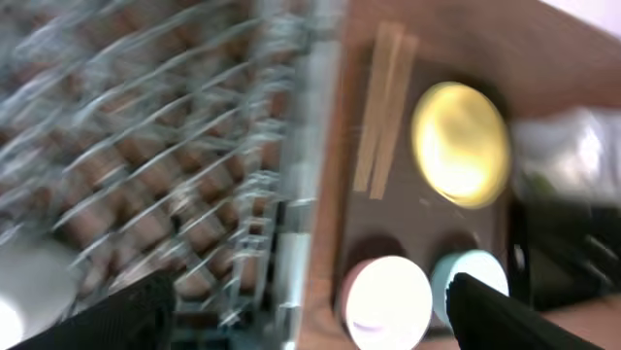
distance from fingertips to the white bowl at pixel (386, 302) ... 0.372 metres.
